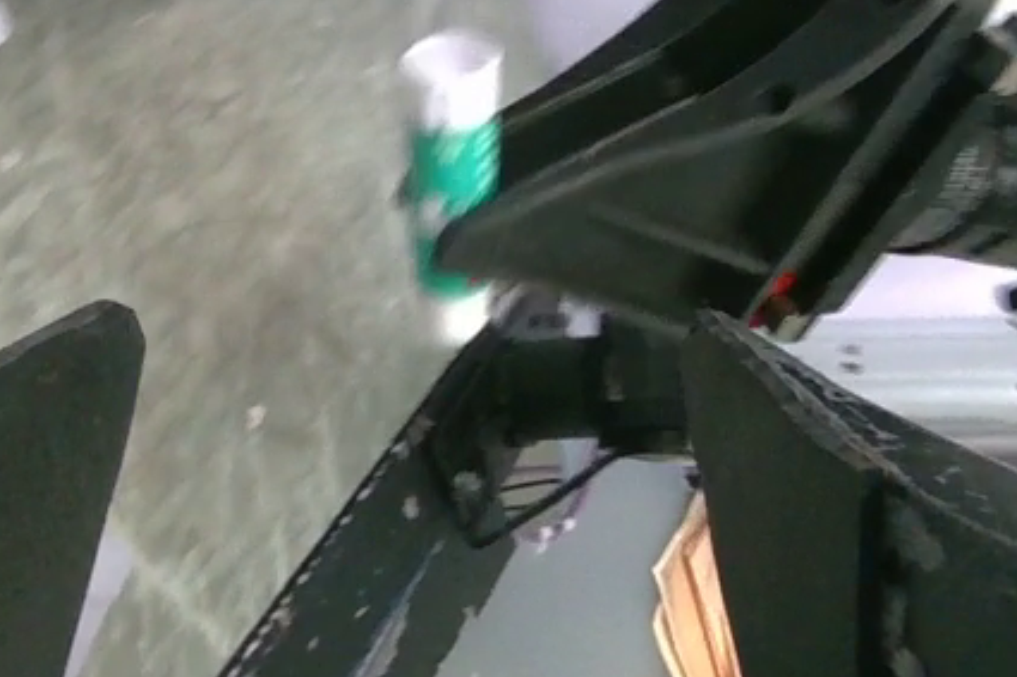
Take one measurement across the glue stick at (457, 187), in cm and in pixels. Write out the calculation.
Actual span ≈ 1.9 cm
Opposite edges: (407, 187), (494, 187)
Span in the image = 494 - 407 = 87 px
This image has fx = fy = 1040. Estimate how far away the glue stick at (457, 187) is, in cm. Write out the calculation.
Distance from the camera = focal length · actual span / span in the image = 1040 · 1.9 / 87 = 22.7 cm
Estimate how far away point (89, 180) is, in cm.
40.8
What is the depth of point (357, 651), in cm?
50.1
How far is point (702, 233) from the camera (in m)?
0.24
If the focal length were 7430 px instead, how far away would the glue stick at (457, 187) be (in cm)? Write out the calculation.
Distance from the camera = focal length · actual span / span in the image = 7430 · 1.9 / 87 = 162.3 cm
